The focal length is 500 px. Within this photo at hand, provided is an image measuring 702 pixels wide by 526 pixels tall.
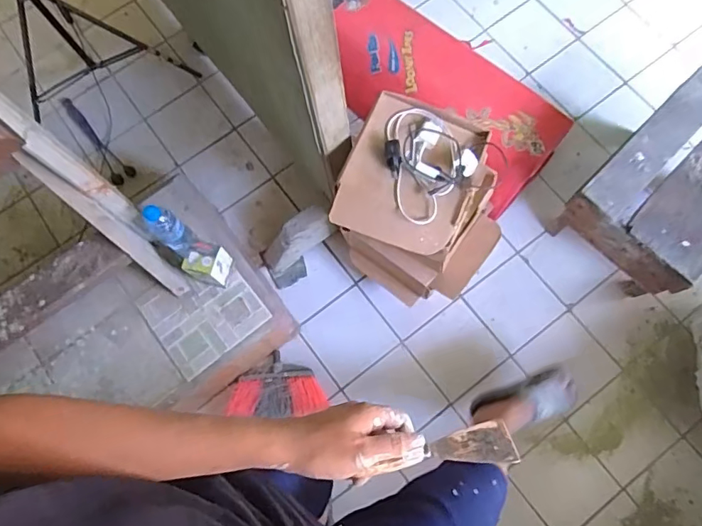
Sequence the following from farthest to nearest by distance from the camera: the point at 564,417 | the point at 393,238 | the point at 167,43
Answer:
the point at 167,43, the point at 564,417, the point at 393,238

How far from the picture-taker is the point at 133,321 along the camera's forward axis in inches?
49.21

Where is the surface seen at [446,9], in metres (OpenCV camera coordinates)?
(0.342, -0.902, 1.797)

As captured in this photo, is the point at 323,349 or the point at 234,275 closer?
the point at 234,275

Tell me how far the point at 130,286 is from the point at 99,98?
0.864m

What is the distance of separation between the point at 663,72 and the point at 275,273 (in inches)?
55.63

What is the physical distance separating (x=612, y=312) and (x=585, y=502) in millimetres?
520

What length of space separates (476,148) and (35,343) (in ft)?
3.725

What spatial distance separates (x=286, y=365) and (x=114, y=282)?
49.1 centimetres

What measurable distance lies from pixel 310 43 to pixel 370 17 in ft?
3.217

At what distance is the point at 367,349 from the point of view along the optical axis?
1430 millimetres

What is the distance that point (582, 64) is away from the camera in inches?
65.51

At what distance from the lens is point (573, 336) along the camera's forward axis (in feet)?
4.617

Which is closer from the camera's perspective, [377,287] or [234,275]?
[234,275]

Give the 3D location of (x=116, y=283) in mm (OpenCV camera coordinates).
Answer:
(-574, 52, 1243)

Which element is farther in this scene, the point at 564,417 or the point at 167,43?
the point at 167,43

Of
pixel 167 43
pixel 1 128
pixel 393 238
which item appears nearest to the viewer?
pixel 1 128

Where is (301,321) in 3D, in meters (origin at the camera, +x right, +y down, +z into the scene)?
(-0.144, 0.175, 1.472)

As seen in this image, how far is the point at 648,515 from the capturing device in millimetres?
1237

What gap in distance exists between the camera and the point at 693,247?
1.117 m

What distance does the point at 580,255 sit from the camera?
56.69 inches

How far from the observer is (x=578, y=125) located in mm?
1602

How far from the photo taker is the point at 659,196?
1.179 m
